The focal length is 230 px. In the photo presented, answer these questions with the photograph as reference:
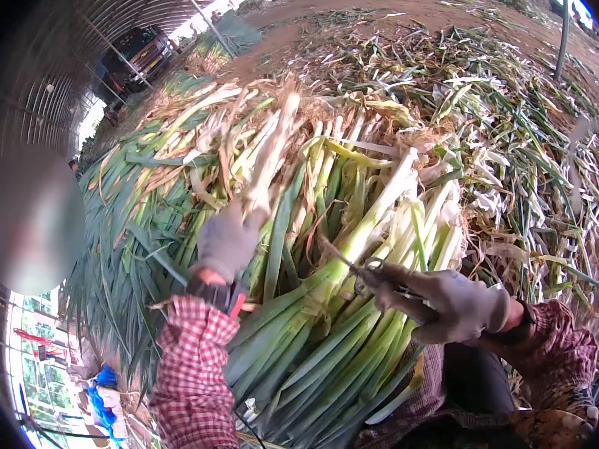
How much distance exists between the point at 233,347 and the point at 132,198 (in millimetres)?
471

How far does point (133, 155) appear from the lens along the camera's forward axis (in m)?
0.496

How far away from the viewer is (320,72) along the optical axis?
1389 mm

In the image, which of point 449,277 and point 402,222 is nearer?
point 449,277

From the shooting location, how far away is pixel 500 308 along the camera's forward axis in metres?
0.162

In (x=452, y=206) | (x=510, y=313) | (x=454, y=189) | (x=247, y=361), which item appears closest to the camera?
(x=510, y=313)

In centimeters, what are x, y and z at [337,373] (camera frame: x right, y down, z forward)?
(6.1, 24.9, 32.3)

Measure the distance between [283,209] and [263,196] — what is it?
160 mm

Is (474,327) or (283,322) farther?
(283,322)

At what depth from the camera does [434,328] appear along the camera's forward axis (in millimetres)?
202

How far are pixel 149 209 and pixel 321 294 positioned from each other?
1.479 feet

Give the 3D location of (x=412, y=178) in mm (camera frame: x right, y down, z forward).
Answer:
(247, -101, 456)

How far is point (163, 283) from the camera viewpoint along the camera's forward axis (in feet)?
1.396

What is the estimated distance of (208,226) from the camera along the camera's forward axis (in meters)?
0.315

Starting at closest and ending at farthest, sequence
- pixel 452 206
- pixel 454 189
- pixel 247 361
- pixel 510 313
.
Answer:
pixel 510 313
pixel 247 361
pixel 452 206
pixel 454 189

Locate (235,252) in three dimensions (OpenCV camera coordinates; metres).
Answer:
(-0.085, 0.038, 0.297)

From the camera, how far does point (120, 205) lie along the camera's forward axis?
0.482 m

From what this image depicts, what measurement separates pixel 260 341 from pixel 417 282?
0.246m

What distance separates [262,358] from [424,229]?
14.15 inches

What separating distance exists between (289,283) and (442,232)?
317mm

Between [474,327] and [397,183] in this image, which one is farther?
[397,183]

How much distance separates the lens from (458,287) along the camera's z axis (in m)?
0.203

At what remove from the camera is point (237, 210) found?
0.332m
